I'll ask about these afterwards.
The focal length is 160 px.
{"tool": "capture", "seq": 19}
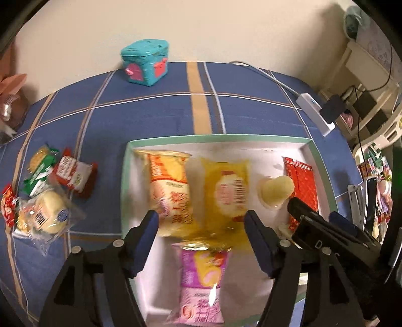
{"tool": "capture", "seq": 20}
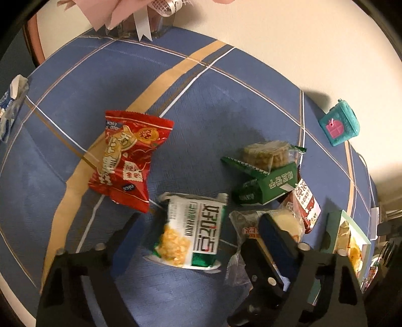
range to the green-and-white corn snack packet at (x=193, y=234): 0.115 meters
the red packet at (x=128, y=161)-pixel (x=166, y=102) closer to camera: the red packet at (x=128, y=161)
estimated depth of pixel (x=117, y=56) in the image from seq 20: 0.190 meters
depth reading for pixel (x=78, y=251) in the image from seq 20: 0.105 meters
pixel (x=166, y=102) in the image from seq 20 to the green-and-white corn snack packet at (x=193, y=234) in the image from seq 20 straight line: 0.154 meters
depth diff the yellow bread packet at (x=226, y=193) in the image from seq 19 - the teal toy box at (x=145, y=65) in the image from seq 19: -0.081 meters
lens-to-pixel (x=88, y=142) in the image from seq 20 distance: 0.140 meters
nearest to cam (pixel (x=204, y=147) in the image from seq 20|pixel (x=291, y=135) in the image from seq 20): pixel (x=204, y=147) in the image from seq 20
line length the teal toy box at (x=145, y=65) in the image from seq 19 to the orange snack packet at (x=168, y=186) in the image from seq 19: 0.231 meters
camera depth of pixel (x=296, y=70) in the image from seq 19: 0.354 meters
